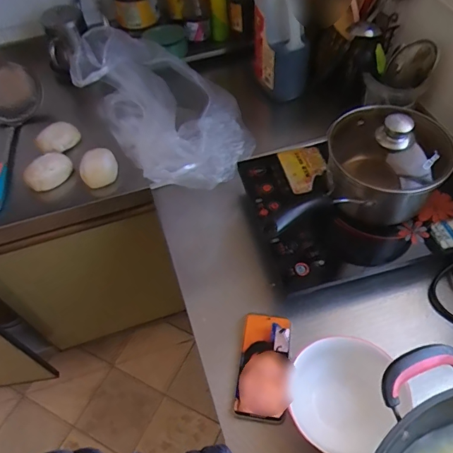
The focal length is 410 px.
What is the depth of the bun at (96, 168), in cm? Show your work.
Edges: (98, 147), (98, 188)
True size ≈ 8.2 cm
Size in pixels = 188 − 147 = 41 px
Depth = focal length × true size ÷ size in pixels = 410 × 8.2 ÷ 41 = 82.0 cm
